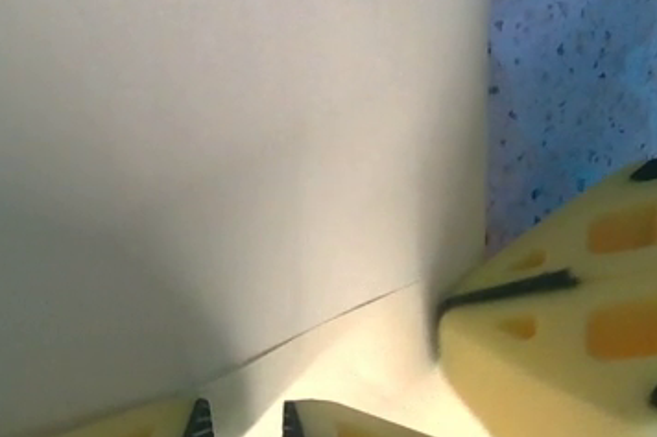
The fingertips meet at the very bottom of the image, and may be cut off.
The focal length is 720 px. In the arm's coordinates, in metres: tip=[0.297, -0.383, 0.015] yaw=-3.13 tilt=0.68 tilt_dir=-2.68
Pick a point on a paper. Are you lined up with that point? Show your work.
Paper: at (104, 61)
Spot straight below the gripper: (224, 420)
Error right in the image ≈ -0.016 m
Error up in the image ≈ 0.048 m
Image right, in the arm's axes = (cos(yaw), sin(yaw)) = (cos(-3.13), sin(-3.13)) = (-1.000, -0.012)
Image up, in the arm's axes = (-sin(yaw), cos(yaw)) = (0.012, -1.000)
Move = error right × image right + error up × image up = -0.016 × (-1.000, -0.012) + 0.048 × (0.012, -1.000) = (0.017, -0.048) m
Target = tip + move = (0.297, -0.383) + (0.017, -0.048) = (0.314, -0.431) m
Distance to move = √(0.017² + (-0.048)²) = 0.051 m
Lined up (within 0.02 m)? 0.051 ≥ 0.02, so no
